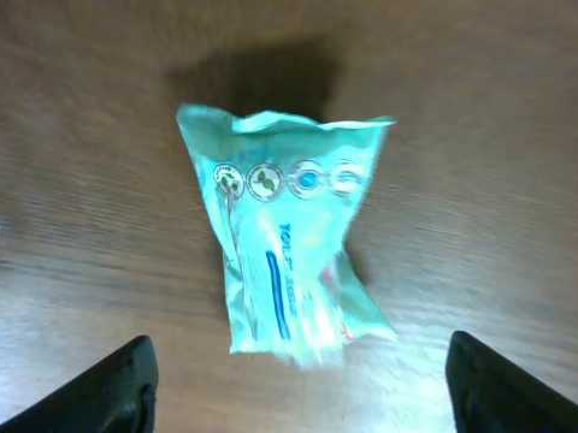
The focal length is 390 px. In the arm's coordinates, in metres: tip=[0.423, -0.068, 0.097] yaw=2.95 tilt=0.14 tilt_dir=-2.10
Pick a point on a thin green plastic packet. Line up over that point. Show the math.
Thin green plastic packet: pixel (283, 166)
Going straight down, the gripper lands at: (294, 257)
Offset right in the image ≈ -0.005 m
Offset up in the image ≈ 0.035 m
Image right, in the arm's axes = (cos(yaw), sin(yaw)) = (cos(2.95), sin(2.95)) = (-0.982, 0.190)
Image up, in the arm's axes = (-sin(yaw), cos(yaw)) = (-0.190, -0.982)
Move = offset right × image right + offset up × image up = -0.005 × (-0.982, 0.190) + 0.035 × (-0.190, -0.982) = (-0.002, -0.035) m
Target = tip + move = (0.423, -0.068) + (-0.002, -0.035) = (0.421, -0.103) m
Length of the move = √((-0.002)² + (-0.035)²) = 0.035 m
Already lined up (within 0.02 m)? 0.035 ≥ 0.02, so no
